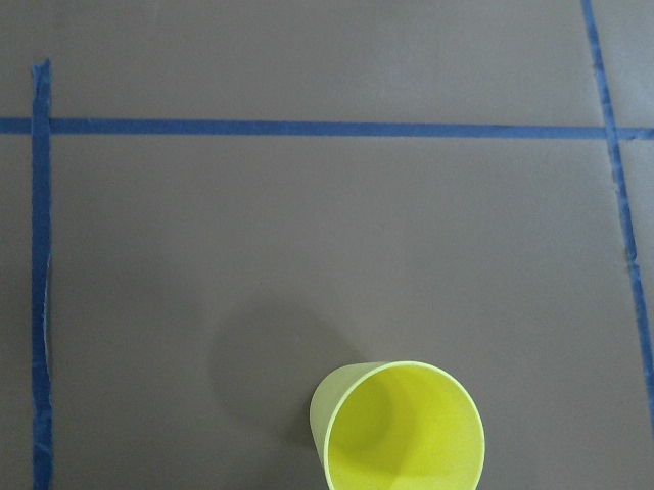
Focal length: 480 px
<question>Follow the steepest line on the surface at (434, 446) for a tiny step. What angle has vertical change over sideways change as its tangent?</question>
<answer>74 degrees</answer>
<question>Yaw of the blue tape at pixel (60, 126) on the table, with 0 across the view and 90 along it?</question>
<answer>4 degrees</answer>
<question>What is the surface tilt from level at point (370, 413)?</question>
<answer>15 degrees</answer>
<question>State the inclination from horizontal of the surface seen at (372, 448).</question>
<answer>33 degrees</answer>
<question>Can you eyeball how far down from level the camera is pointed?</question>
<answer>75 degrees</answer>
